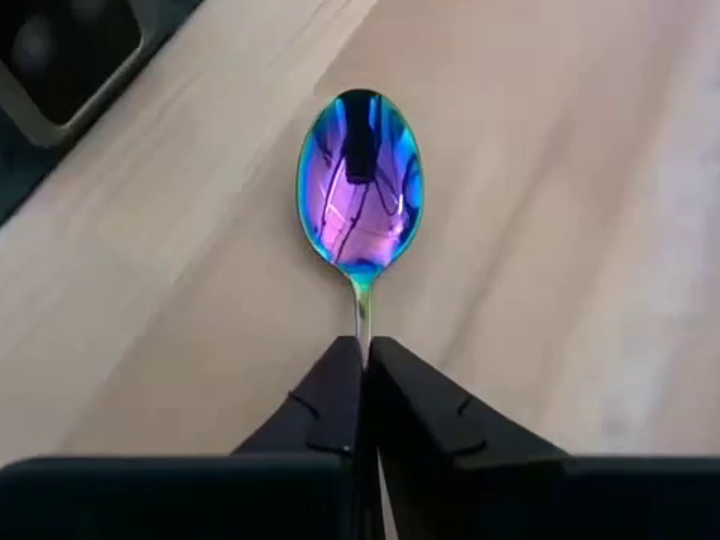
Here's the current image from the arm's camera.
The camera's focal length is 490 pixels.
**Question:** From the camera's viewpoint, is pixel 347,41 closer in than pixel 86,279?
**Answer:** no

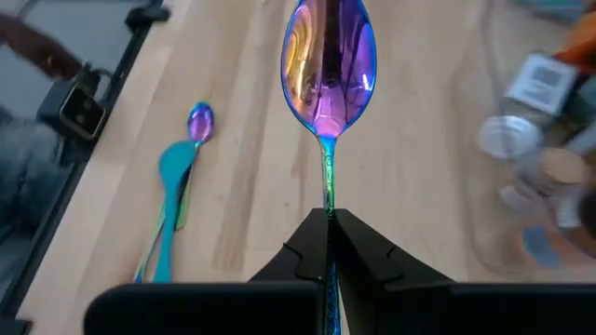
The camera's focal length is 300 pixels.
**Question:** From the camera's viewpoint, is pixel 169,215 closer in than pixel 320,59?
**Answer:** no

